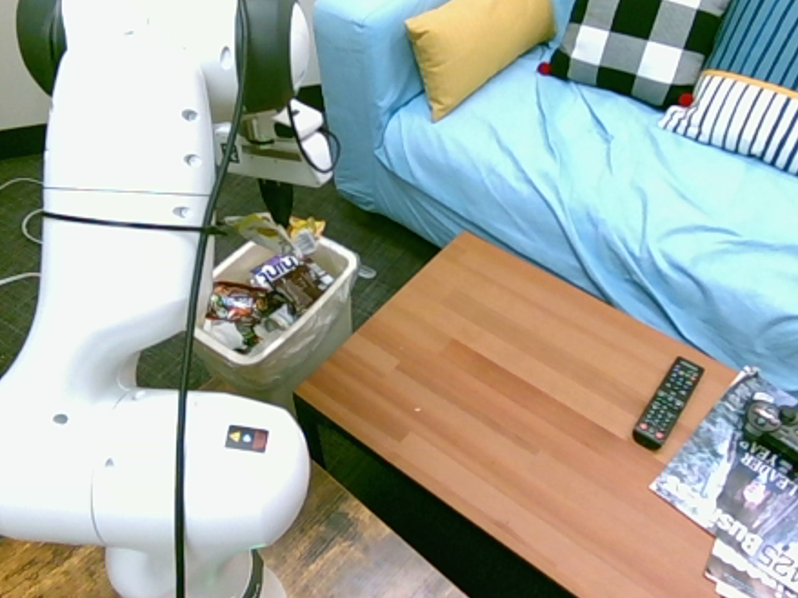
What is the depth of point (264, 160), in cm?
109.0
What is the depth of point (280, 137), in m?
1.029
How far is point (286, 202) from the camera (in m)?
1.133
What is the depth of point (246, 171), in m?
1.120
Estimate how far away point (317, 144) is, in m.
1.046
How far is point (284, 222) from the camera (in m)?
1.151
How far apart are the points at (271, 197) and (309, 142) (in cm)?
13.9
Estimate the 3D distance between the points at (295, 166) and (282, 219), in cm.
11.4
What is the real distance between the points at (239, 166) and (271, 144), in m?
0.090
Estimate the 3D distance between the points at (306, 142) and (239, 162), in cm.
14.3
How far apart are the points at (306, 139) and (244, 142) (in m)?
0.118
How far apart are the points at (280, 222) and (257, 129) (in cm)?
17.6
